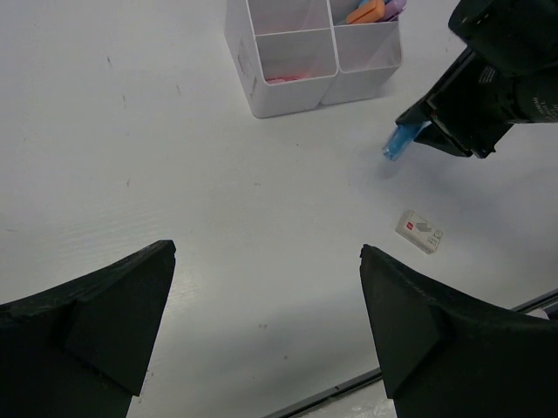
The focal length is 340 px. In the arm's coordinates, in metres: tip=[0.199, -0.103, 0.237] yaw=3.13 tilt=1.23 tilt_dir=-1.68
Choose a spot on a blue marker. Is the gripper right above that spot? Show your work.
Blue marker: at (404, 135)
Where the gripper would land: (219, 296)
Offset right in the picture ≈ 0.180 m
Offset up in the picture ≈ 0.169 m
Picture right, in the arm's axes = (cos(yaw), sin(yaw)) = (cos(3.13), sin(3.13)) = (-1.000, 0.012)
Picture up, in the arm's axes = (-sin(yaw), cos(yaw)) = (-0.012, -1.000)
Move = offset right × picture right + offset up × picture up = 0.180 × (-1.000, 0.012) + 0.169 × (-0.012, -1.000) = (-0.182, -0.167) m
New position = tip + move = (0.199, -0.103) + (-0.182, -0.167) = (0.017, -0.270) m
Length of the move = √((-0.182)² + (-0.167)²) = 0.247 m
Lined up (within 0.02 m)? 0.247 ≥ 0.02, so no
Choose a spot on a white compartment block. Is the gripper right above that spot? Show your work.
White compartment block: at (285, 38)
Where the gripper would land: (219, 296)
Offset right in the picture ≈ 0.046 m
Offset up in the picture ≈ 0.270 m
Picture right, in the arm's axes = (cos(yaw), sin(yaw)) = (cos(3.13), sin(3.13)) = (-1.000, 0.012)
Picture up, in the arm's axes = (-sin(yaw), cos(yaw)) = (-0.012, -1.000)
Move = offset right × picture right + offset up × picture up = 0.046 × (-1.000, 0.012) + 0.270 × (-0.012, -1.000) = (-0.049, -0.269) m
New position = tip + move = (0.199, -0.103) + (-0.049, -0.269) = (0.150, -0.372) m
Length of the move = √((-0.049)² + (-0.269)²) = 0.273 m
Lined up (within 0.02 m)? 0.273 ≥ 0.02, so no
